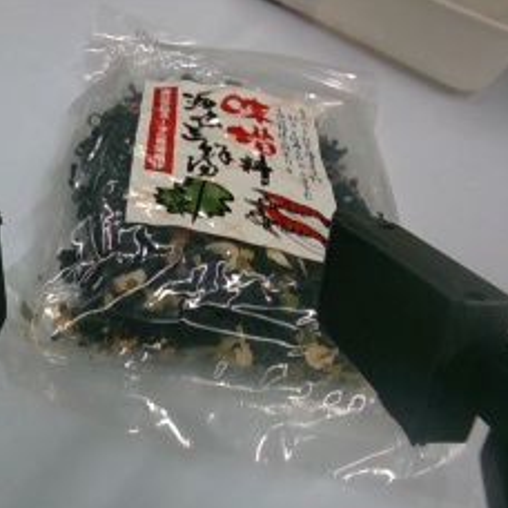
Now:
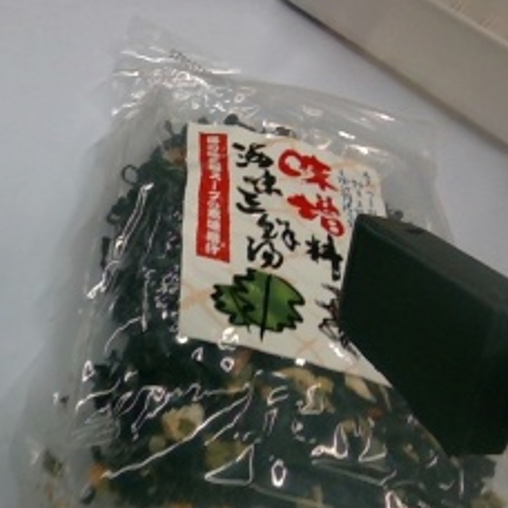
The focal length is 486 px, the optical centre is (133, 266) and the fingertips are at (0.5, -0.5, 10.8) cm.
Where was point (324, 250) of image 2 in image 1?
[255, 164]
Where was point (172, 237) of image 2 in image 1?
[124, 158]
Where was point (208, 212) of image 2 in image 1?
[156, 141]
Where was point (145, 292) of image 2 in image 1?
[102, 197]
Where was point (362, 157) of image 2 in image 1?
[301, 99]
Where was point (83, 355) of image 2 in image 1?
[55, 243]
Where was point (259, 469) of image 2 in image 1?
[190, 311]
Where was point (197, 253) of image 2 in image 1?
[145, 168]
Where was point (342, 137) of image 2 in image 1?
[285, 86]
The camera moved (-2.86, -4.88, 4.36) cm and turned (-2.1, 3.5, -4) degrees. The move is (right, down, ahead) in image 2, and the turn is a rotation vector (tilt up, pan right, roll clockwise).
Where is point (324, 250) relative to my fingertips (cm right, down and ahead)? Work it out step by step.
Same point in image 1: (255, 164)
Lens distortion: small
Corrected for the turn = (255, 164) rotated by (2.1, -3.5, 4) degrees = (232, 155)
Disparity in y = 155 - 250 = -95 px
Pixels from centre = 155 - 266 = -111 px
Depth = (focal length · move down - pixels from centre · move ahead) / disparity = (486 · (-4.88) - (-111) · 4.36) / (-95) = (-2371.68 - (-483.96)) / (-95) = -1887.72 / (-95) = 19.9 cm
Right of the camera = (x - centre x) · depth / focal length = (324 - 133) · 19.9 / 486 = 7.8 cm
Down from the camera = (y - centre y) · depth / focal length = (250 - 266) · 19.9 / 486 = -0.7 cm
From the fingertips = (right, down, depth) - fingertips = (7.8, -0.7, 19.9) - (0.5, -0.5, 10.8) = (7.3, -0.2, 9.1) cm
Between the fingers? no
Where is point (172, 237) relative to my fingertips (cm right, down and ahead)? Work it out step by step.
Same point in image 1: (124, 158)
Lens distortion: small
Corrected for the turn = (124, 158) rotated by (2.1, -3.5, 4) degrees = (102, 137)
Disparity in y = 137 - 237 = -100 px
Pixels from centre = 137 - 266 = -129 px
Depth = (focal length · move down - pixels from centre · move ahead) / disparity = (486 · (-4.88) - (-129) · 4.36) / (-100) = (-2371.68 - (-562.44)) / (-100) = -1809.24 / (-100) = 18.1 cm
Right of the camera = (x - centre x) · depth / focal length = (172 - 133) · 18.1 / 486 = 1.5 cm
Down from the camera = (y - centre y) · depth / focal length = (237 - 266) · 18.1 / 486 = -1.1 cm
From the fingertips = (right, down, depth) - fingertips = (1.5, -1.1, 18.1) - (0.5, -0.5, 10.8) = (1.0, -0.6, 7.3) cm
Between the fingers? no
